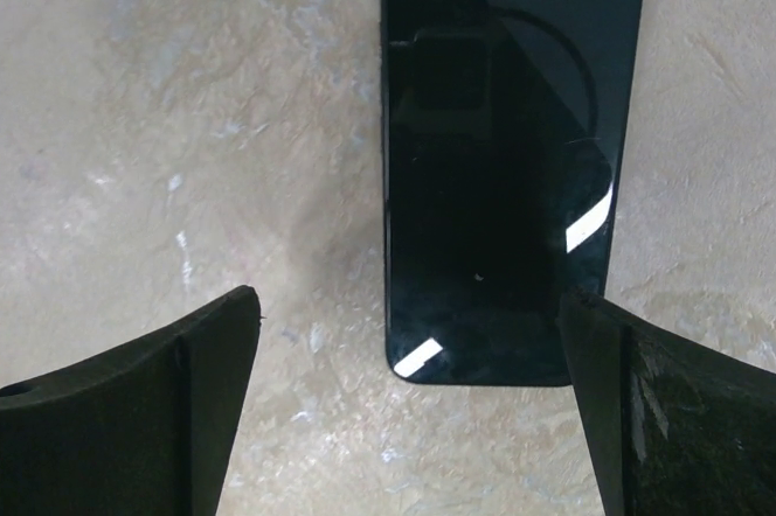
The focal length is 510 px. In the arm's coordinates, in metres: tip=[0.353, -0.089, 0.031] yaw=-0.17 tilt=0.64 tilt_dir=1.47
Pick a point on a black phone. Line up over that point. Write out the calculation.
Black phone: pixel (510, 28)
Spot straight below the gripper: (412, 278)
Error right in the image ≈ 0.028 m
Error up in the image ≈ 0.075 m
Image right, in the arm's axes = (cos(yaw), sin(yaw)) = (cos(-0.17), sin(-0.17)) = (0.986, -0.169)
Image up, in the arm's axes = (-sin(yaw), cos(yaw)) = (0.169, 0.986)
Move = error right · image right + error up · image up = 0.028 · (0.986, -0.169) + 0.075 · (0.169, 0.986) = (0.040, 0.069) m
New position = tip + move = (0.353, -0.089) + (0.040, 0.069) = (0.393, -0.020) m
Distance to move = √(0.040² + 0.069²) = 0.080 m
Already lined up (within 0.02 m)? 0.080 ≥ 0.02, so no
